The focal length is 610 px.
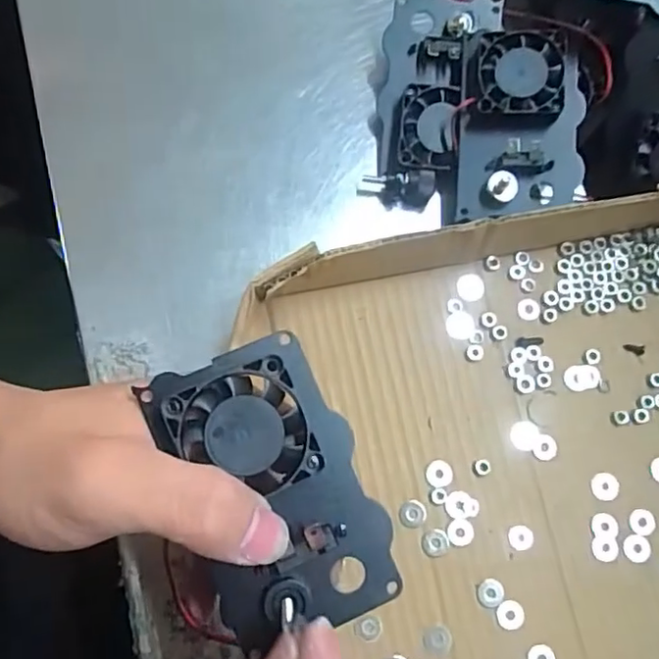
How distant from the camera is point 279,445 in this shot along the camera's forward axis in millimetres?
185

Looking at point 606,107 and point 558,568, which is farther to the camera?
point 606,107

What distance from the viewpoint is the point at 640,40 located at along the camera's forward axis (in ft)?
0.931

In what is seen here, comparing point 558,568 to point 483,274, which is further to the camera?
point 483,274

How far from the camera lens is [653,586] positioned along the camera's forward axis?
269mm

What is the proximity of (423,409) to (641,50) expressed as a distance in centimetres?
18.8

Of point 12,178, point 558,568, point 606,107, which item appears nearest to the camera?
point 558,568

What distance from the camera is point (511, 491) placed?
277mm

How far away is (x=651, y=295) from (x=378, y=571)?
0.202m

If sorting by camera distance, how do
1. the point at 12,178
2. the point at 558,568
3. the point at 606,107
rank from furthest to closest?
the point at 12,178, the point at 606,107, the point at 558,568

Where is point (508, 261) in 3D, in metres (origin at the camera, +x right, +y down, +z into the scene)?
(0.087, -0.033, 0.303)

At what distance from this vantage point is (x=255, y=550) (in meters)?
0.170

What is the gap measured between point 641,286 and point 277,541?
22.6 centimetres

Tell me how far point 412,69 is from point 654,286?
0.530 ft

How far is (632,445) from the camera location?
28.4 centimetres

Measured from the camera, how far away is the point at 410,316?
0.296m

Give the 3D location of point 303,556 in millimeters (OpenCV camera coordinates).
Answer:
(-8, 69, 183)

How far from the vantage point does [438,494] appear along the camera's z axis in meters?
0.274

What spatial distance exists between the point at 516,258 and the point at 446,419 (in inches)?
3.41

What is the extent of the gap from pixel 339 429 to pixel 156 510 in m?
0.064

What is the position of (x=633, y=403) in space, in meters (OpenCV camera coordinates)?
(0.143, 0.035, 0.289)

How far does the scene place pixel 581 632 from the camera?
264 millimetres
